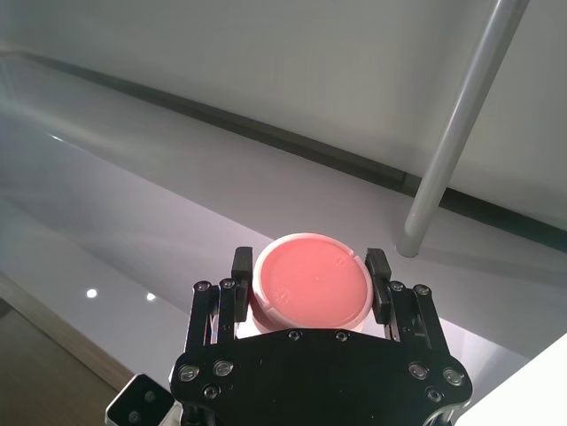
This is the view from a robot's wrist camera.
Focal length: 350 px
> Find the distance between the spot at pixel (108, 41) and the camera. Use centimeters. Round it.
I'd say 125 cm.
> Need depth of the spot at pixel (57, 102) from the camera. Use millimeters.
Around 1257 mm.
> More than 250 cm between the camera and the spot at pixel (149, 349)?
No
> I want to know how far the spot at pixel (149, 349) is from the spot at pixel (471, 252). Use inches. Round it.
About 40 in.
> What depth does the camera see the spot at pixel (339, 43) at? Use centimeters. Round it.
Roughly 83 cm.
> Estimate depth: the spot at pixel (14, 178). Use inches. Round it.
It's roughly 57 in from the lens.
